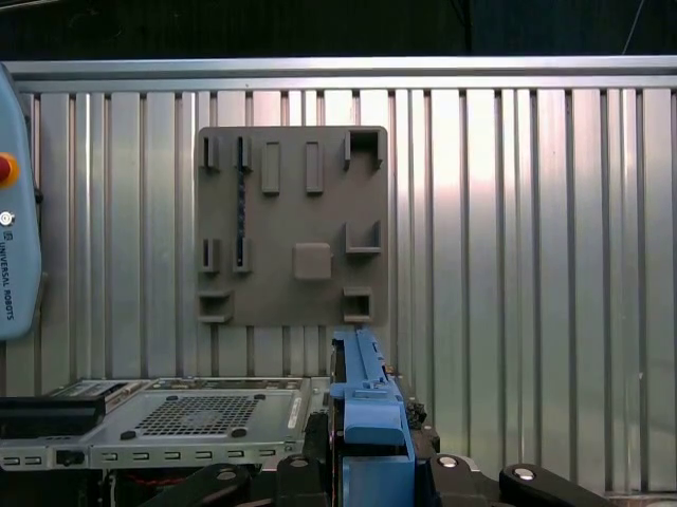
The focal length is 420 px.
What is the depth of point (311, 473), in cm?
10.5
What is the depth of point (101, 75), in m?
0.46
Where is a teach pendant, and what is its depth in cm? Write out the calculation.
Pixel: (16, 243)
Edge pixels: (21, 107), (21, 336)
Size in the image = 336 - 107 = 229 px
True size ≈ 23.7 cm
Depth = focal length × true size / size in the image = 420 × 23.7 / 229 = 43.5 cm
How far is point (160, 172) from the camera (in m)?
0.46
